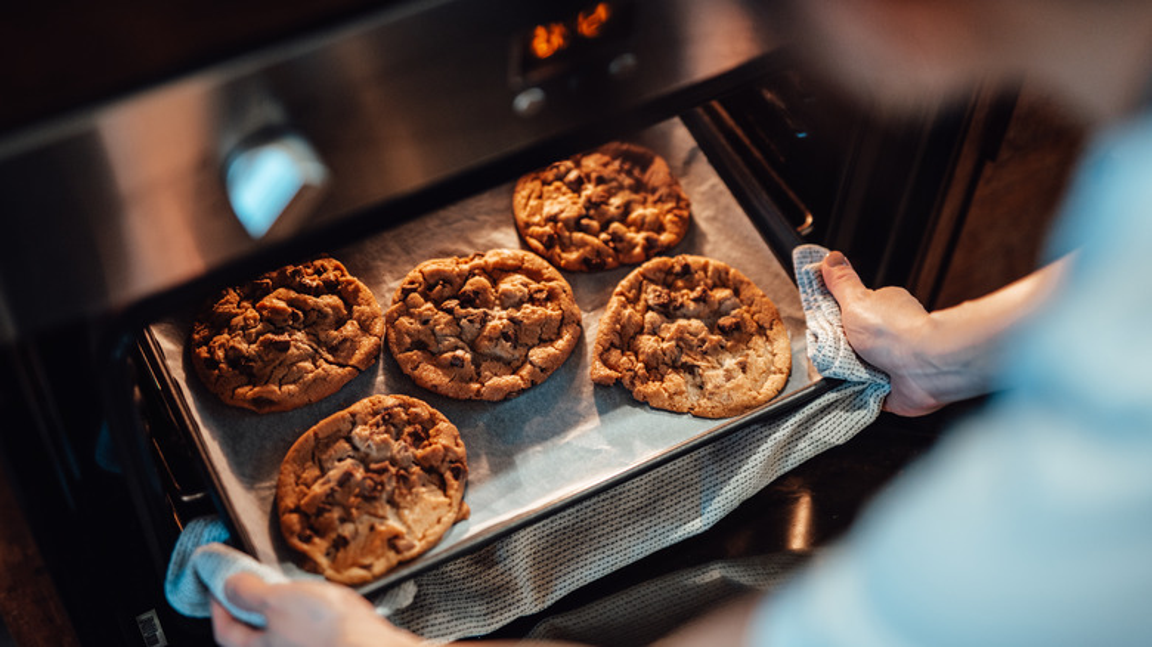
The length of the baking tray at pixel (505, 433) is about 41.7 centimeters.
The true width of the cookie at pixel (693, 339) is 13.8 centimeters.
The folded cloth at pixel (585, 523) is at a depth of 99.6 centimeters.
